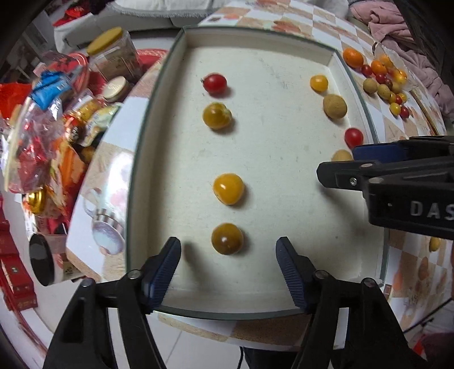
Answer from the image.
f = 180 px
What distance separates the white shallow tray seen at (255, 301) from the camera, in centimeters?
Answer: approximately 11.6 cm
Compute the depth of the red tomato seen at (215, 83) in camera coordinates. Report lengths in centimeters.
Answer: approximately 13.8 cm
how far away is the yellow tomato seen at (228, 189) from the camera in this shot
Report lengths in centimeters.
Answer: approximately 11.8 cm
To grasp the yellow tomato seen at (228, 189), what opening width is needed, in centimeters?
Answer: approximately 2.3 cm
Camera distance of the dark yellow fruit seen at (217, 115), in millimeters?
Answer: approximately 128 mm
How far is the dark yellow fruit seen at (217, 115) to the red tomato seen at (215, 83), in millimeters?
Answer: approximately 42 mm
